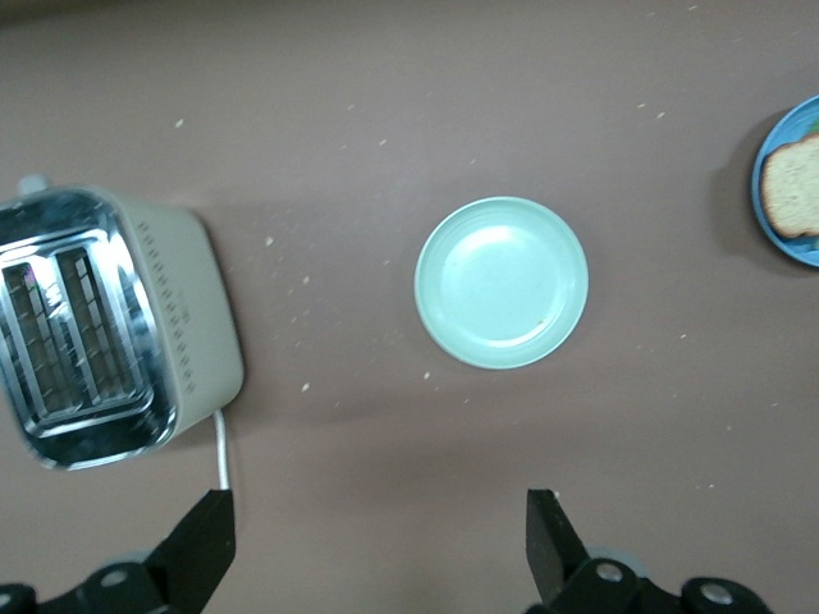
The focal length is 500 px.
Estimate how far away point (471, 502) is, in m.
0.620
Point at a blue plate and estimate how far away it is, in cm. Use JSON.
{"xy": [502, 271], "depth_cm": 58.7}
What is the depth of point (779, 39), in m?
0.555
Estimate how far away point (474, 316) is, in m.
0.592
